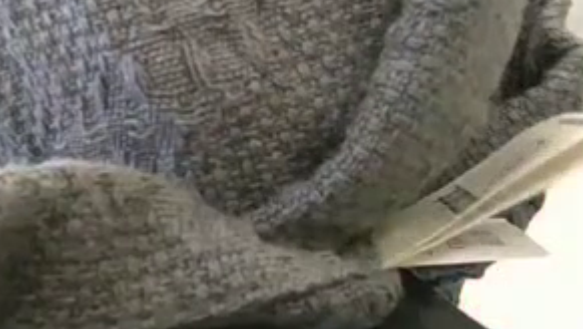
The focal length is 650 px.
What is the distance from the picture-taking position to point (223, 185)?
0.259 feet

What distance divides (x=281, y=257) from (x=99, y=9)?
0.037 metres

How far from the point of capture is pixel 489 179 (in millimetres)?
91

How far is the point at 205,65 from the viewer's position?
79mm

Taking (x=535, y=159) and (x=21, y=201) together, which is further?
(x=535, y=159)

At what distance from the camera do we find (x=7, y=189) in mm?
59

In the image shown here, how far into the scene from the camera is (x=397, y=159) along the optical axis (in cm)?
8.3

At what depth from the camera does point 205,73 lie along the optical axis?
0.079m

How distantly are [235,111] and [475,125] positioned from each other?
1.33 inches

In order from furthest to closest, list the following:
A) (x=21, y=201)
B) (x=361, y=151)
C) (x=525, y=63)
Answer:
(x=525, y=63)
(x=361, y=151)
(x=21, y=201)

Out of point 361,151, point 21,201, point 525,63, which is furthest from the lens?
point 525,63

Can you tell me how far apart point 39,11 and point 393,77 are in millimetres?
45

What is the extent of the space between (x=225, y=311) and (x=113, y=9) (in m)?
0.039

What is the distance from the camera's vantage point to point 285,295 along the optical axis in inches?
2.74

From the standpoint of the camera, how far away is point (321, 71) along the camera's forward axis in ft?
0.277

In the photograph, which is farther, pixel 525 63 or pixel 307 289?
pixel 525 63

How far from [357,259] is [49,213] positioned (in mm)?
38

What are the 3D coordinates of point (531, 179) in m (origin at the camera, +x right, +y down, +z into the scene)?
(0.031, 0.002, 0.091)

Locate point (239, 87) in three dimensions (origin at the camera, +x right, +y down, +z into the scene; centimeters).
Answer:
(-0.7, -1.0, 8.0)

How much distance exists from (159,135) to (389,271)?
3.2cm

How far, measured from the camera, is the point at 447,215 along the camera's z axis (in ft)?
0.288

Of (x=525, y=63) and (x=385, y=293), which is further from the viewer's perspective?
(x=525, y=63)

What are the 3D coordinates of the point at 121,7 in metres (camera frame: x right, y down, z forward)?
(-0.021, -0.019, 0.077)
